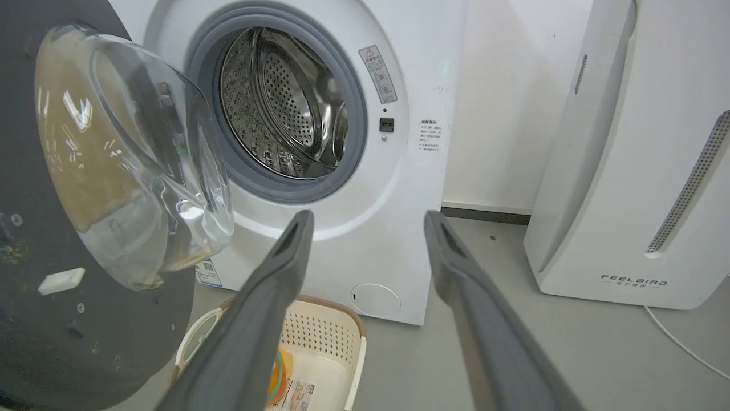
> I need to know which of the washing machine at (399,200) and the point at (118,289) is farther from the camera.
the washing machine at (399,200)
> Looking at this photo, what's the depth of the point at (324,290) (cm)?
roughly 64.6 centimetres
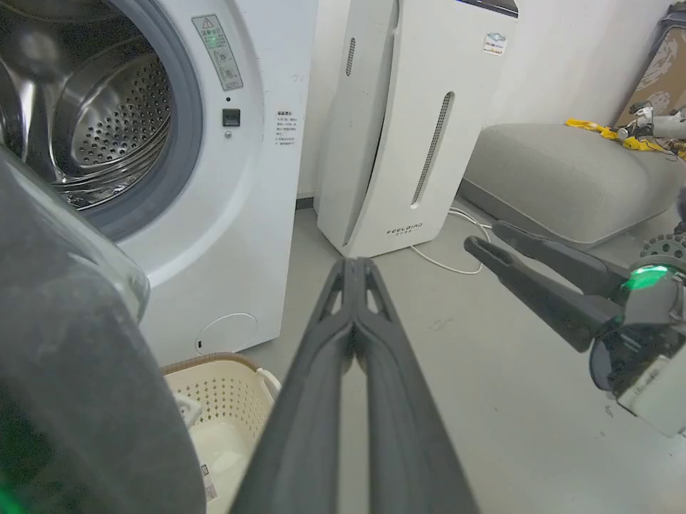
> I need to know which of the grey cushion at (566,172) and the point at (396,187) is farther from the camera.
the grey cushion at (566,172)
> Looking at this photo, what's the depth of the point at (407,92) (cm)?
roughly 73.3 centimetres
